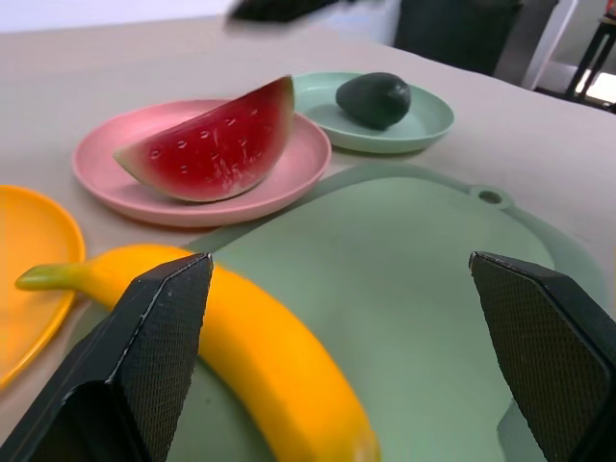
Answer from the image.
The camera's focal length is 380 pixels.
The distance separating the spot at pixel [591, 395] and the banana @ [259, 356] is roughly 0.10 m.
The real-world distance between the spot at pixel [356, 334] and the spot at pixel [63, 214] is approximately 0.19 m.
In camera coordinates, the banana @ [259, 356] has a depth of 0.14 m.
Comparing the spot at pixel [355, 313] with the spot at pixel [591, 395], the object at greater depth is the spot at pixel [355, 313].
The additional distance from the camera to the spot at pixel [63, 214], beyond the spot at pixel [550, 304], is 0.16 m.
